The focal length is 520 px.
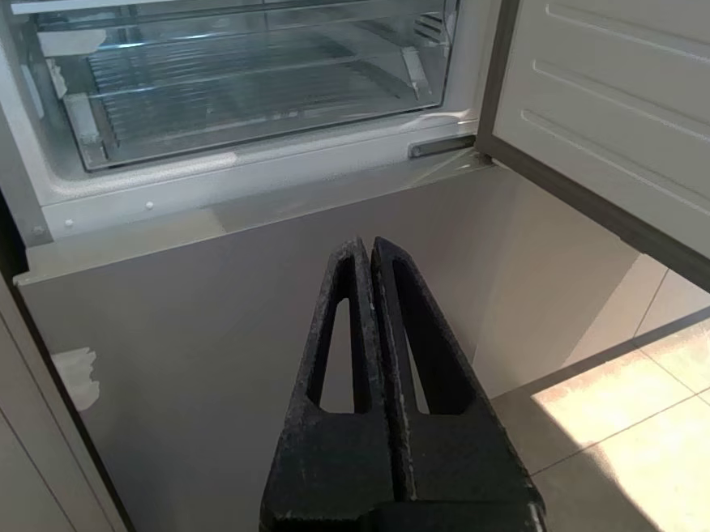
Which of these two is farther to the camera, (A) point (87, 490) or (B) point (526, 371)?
(B) point (526, 371)

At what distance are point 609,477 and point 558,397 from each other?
0.215 metres

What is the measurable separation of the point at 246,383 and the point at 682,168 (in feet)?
1.751

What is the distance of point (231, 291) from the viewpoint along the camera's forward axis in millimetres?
591

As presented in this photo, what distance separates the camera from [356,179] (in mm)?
638

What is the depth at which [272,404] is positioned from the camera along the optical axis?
2.416 ft

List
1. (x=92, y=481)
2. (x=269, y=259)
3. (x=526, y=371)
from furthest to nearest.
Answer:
1. (x=526, y=371)
2. (x=92, y=481)
3. (x=269, y=259)

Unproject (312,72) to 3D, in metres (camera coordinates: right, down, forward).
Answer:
(-0.050, -0.216, 0.586)

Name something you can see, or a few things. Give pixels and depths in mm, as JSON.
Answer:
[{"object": "lowest fridge panel", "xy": [209, 343], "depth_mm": 618}]

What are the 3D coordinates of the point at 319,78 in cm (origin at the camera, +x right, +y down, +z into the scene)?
(-4.2, -21.3, 59.4)

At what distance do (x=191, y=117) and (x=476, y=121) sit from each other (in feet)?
1.204

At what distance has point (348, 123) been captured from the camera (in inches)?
25.20

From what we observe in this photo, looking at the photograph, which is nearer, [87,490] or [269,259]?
[269,259]

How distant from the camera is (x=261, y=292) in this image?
61.0 centimetres

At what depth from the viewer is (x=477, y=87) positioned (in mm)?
675

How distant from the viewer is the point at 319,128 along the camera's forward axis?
24.63 inches

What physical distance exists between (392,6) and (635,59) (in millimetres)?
263

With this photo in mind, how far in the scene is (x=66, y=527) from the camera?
810mm
